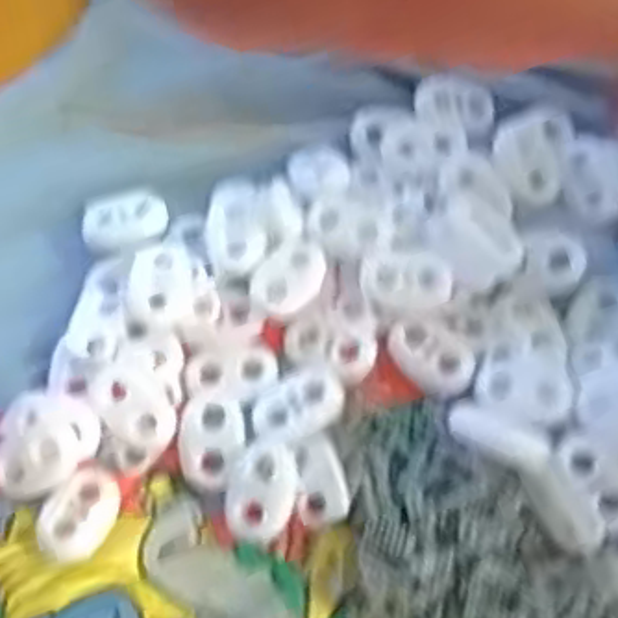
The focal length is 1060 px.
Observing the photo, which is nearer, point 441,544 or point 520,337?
point 441,544

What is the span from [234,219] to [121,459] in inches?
2.58

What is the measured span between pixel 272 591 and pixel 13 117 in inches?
5.72

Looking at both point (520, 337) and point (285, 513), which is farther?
point (520, 337)

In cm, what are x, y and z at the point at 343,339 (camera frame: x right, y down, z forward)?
(0.8, 0.7, 25.6)

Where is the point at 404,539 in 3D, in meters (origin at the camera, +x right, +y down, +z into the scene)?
(0.021, 0.050, 0.238)

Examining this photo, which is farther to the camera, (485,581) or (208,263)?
(208,263)

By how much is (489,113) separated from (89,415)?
0.441ft

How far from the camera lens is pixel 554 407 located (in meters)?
0.248

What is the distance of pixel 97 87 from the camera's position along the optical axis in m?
0.290

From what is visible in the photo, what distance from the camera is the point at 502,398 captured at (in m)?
0.252

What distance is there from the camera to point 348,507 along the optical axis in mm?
241

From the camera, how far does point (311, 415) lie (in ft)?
0.803

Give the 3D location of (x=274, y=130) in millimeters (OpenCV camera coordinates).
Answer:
(-9, -48, 286)

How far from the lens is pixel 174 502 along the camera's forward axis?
0.797ft

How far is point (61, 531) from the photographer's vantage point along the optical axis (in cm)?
23.0

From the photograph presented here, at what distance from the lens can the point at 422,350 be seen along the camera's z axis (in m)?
0.257

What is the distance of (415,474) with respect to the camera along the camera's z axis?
9.64 inches

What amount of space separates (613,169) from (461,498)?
100mm

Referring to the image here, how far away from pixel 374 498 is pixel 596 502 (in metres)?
0.050

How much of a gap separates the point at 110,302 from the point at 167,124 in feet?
0.195
